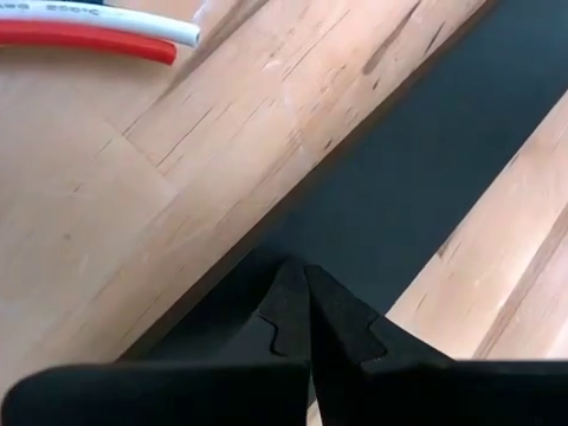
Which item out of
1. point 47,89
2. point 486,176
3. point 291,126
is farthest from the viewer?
point 486,176

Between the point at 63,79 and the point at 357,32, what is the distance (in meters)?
0.086

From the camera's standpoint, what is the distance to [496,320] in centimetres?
16.0

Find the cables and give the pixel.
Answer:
[44, 33]

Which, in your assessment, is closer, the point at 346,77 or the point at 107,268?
the point at 107,268

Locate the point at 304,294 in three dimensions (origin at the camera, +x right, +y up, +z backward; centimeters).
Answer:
(0.4, -1.8, -8.4)

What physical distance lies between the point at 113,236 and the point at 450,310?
123 millimetres

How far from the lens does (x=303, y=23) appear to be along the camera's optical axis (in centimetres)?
11.2

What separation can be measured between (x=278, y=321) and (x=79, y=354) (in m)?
0.054

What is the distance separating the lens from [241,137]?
10.6 cm

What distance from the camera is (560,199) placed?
17.5cm

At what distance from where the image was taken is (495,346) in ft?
0.529

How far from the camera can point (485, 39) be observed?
0.134 m

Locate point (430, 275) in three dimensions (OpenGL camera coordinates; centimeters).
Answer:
(5.3, -2.3, -14.1)

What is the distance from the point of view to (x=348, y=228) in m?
0.115

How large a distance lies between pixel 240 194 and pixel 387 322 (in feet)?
0.176

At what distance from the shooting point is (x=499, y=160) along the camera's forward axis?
13.9cm

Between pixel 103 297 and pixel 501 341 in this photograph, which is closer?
pixel 103 297
